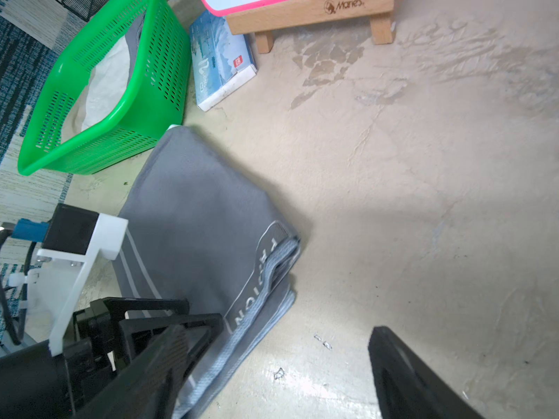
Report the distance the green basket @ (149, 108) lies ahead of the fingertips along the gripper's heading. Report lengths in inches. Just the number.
10.8
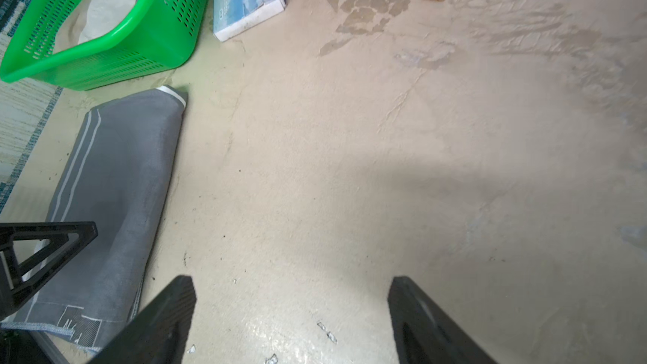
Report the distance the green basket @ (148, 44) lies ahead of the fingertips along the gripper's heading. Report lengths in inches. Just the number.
10.4
